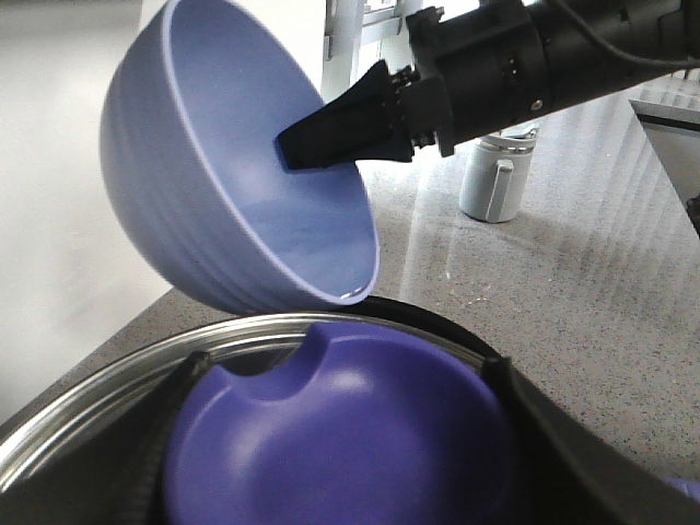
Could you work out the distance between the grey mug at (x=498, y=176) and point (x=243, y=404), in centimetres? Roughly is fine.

68cm

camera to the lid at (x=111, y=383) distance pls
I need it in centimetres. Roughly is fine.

18cm

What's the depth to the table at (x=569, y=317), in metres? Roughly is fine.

0.58m

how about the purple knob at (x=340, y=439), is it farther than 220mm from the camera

no

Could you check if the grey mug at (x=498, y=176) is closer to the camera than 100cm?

yes

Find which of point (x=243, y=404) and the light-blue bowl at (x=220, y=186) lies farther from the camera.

the light-blue bowl at (x=220, y=186)

